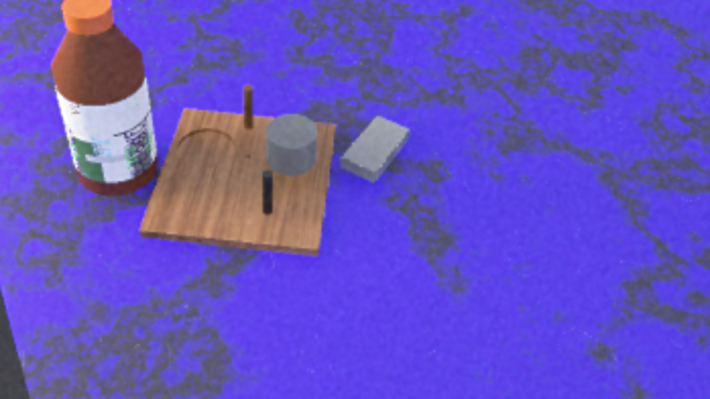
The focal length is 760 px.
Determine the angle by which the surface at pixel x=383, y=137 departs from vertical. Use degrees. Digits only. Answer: 90
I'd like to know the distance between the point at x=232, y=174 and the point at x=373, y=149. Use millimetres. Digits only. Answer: 112
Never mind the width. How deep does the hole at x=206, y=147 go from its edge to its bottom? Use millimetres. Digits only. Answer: 3
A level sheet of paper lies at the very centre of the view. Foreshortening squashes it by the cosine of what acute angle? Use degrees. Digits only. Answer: 42
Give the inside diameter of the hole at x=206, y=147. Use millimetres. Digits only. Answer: 45
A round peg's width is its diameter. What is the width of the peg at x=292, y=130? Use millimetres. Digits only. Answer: 38
